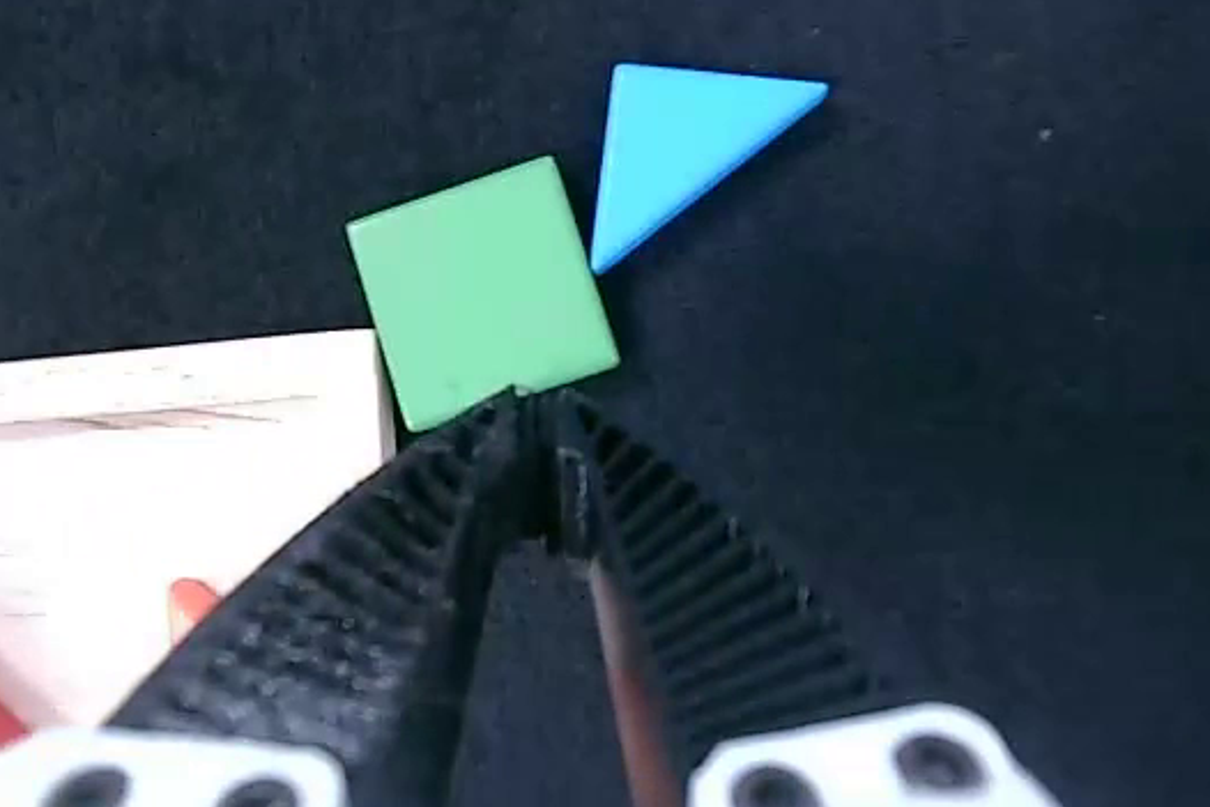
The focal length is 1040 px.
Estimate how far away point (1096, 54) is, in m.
0.174
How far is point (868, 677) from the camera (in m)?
0.087
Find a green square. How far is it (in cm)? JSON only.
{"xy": [479, 290], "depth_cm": 16.7}
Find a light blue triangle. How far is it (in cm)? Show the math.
Position in the image: (679, 141)
Edges: (622, 64), (715, 184)
Apparent span = √((715 − 622)² + (184 − 64)²) = 152 px
Actual span ≈ 2.5 cm
Distance from the camera = focal length × actual span ÷ apparent span = 1040 × 2.5 ÷ 152 = 17.1 cm
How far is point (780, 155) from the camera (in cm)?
17.5
